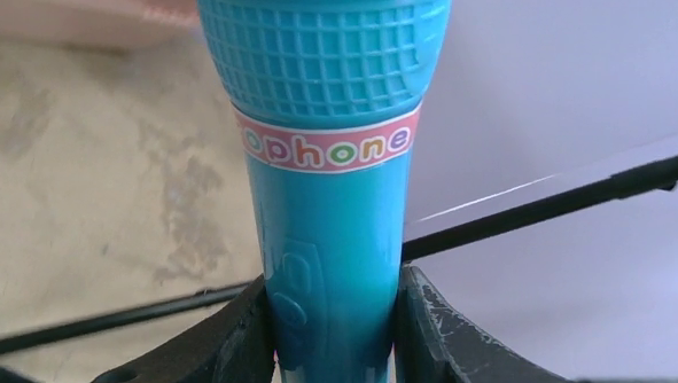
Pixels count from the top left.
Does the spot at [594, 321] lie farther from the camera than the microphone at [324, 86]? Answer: Yes
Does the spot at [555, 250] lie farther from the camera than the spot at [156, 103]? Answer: Yes
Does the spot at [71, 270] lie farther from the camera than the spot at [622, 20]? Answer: No
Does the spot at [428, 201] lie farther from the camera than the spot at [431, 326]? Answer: Yes
